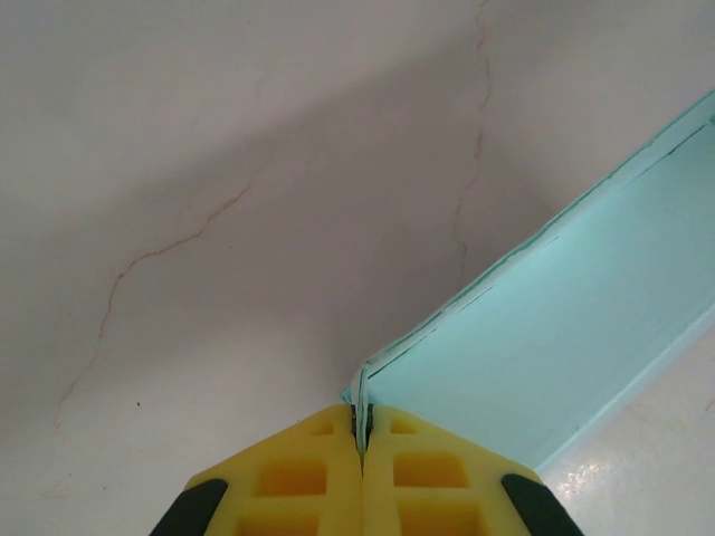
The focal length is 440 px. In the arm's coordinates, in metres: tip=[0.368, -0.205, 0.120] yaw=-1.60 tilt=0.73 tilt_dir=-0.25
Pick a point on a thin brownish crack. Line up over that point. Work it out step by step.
Thin brownish crack: pixel (483, 50)
Going straight down, the gripper lands at: (321, 406)
Gap right in the image ≈ 0.088 m
Gap up in the image ≈ 0.189 m
Image right, in the arm's axes = (cos(yaw), sin(yaw)) = (cos(-1.60), sin(-1.60)) = (-0.029, -1.000)
Image up, in the arm's axes = (-sin(yaw), cos(yaw)) = (1.000, -0.029)
Move = gap right × image right + gap up × image up = 0.088 × (-0.029, -1.000) + 0.189 × (1.000, -0.029) = (0.186, -0.093) m
Goal = tip + move = (0.368, -0.205) + (0.186, -0.093) = (0.554, -0.298) m
Distance to move = √(0.186² + (-0.093)²) = 0.208 m
Lined up before the move (within 0.02 m)? 0.208 ≥ 0.02, so no
